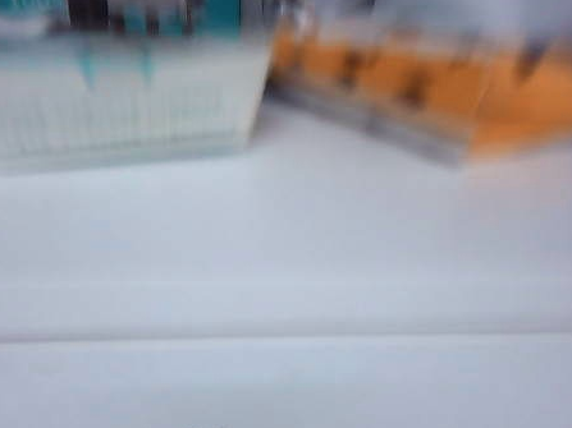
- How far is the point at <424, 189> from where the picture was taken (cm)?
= 21
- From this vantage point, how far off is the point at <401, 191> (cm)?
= 20
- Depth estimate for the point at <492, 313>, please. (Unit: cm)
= 18
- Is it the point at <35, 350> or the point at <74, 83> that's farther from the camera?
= point at <74, 83>
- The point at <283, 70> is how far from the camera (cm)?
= 31
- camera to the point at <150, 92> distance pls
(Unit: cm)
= 23
